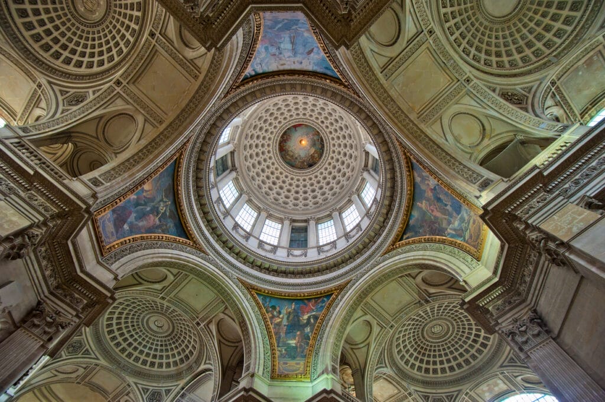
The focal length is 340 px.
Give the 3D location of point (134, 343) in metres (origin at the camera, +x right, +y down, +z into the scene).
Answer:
(-7.93, 6.75, 15.95)

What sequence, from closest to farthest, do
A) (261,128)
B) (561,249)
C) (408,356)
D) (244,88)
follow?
(561,249) < (244,88) < (408,356) < (261,128)

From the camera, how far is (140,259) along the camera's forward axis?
12344mm

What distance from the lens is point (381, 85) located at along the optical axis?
11.5 m

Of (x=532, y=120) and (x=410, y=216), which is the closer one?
(x=532, y=120)

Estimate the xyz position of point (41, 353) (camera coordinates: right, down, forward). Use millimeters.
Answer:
(-5980, 3508, 7746)

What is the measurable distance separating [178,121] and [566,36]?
42.6 ft

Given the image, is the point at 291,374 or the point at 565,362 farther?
the point at 291,374

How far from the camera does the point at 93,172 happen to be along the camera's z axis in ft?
33.7

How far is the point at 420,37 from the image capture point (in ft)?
36.3

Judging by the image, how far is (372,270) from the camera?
15.6 m

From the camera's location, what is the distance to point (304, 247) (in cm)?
2184

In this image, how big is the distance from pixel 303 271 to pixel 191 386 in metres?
7.64

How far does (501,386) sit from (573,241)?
13.4 m

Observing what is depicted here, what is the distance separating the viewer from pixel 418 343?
17.0m

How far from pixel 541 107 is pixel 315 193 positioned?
16.2 m

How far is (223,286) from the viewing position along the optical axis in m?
15.4

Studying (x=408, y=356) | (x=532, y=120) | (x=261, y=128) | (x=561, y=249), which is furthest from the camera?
(x=261, y=128)

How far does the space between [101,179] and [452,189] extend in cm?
1107

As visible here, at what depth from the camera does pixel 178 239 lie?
14.5m

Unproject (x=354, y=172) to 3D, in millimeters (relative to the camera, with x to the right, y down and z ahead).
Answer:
(3716, -2016, 24016)

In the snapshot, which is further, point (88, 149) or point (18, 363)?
point (88, 149)

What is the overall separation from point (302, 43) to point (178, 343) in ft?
48.7
